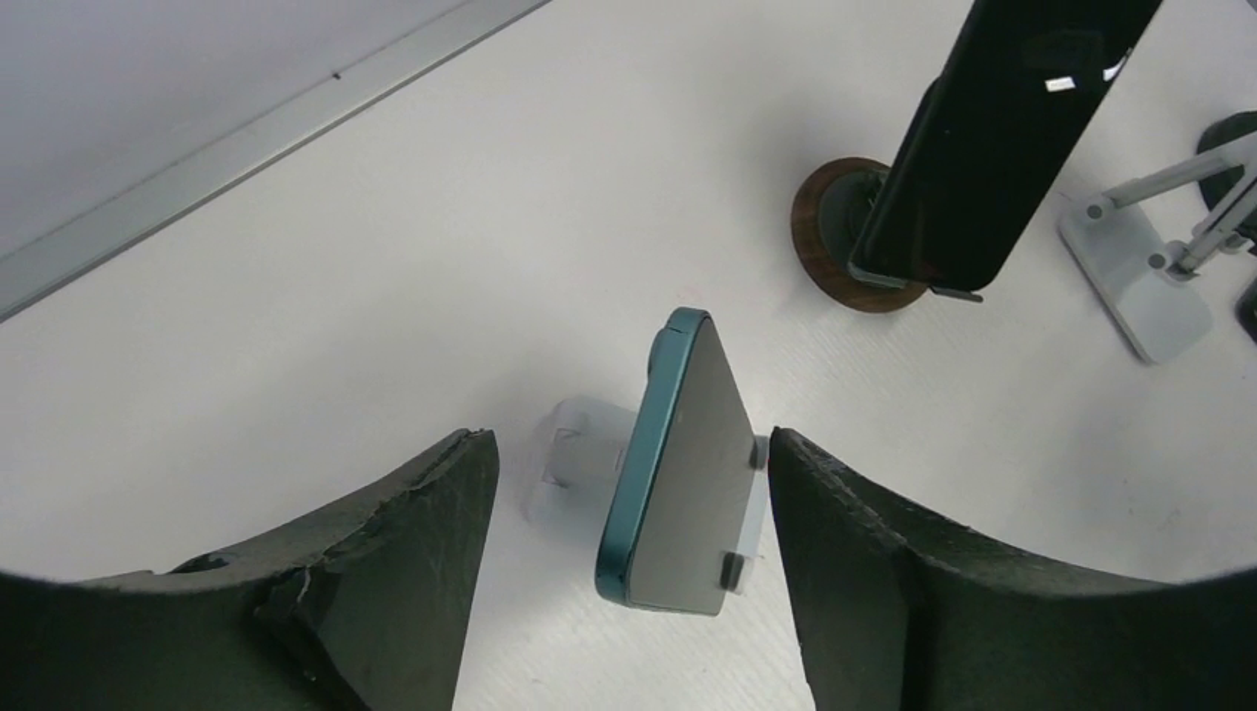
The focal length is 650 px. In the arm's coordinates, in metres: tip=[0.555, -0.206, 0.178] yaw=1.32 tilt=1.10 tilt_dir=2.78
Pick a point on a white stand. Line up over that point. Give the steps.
White stand: pixel (587, 430)
Spot straight below the gripper: (629, 440)
Offset right in the picture ≈ 0.012 m, after correcting for the viewing angle (in raw pixels, the point is left of the landing spot)
Offset up in the picture ≈ 0.020 m
Picture right, in the arm's axes = (cos(yaw), sin(yaw)) = (cos(1.32), sin(1.32)) = (0.248, 0.969)
Picture up, in the arm's axes = (-sin(yaw), cos(yaw)) = (-0.969, 0.248)
Move = offset right * picture right + offset up * picture up = 0.012 * (0.248, 0.969) + 0.020 * (-0.969, 0.248) = (-0.016, 0.017) m
Goal = tip + move = (0.555, -0.206) + (-0.016, 0.017) = (0.539, -0.189) m
Length of the move = sqrt((-0.016)^2 + 0.017^2) = 0.023 m
Lined up to begin with (within 0.02 m)? 0.023 >= 0.02, so no
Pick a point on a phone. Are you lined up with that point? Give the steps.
Phone: pixel (687, 470)
Spot straight below the gripper: (629, 440)
Offset right in the picture ≈ 0.017 m
Offset up in the picture ≈ -0.006 m
Picture right, in the arm's axes = (cos(yaw), sin(yaw)) = (cos(1.32), sin(1.32)) = (0.248, 0.969)
Picture up, in the arm's axes = (-sin(yaw), cos(yaw)) = (-0.969, 0.248)
Move = offset right * picture right + offset up * picture up = 0.017 * (0.248, 0.969) + (-0.006) * (-0.969, 0.248) = (0.010, 0.015) m
Goal = tip + move = (0.555, -0.206) + (0.010, 0.015) = (0.565, -0.191) m
Length of the move = sqrt(0.010^2 + 0.015^2) = 0.018 m
Lined up (within 0.02 m)? 0.018 < 0.02, so yes
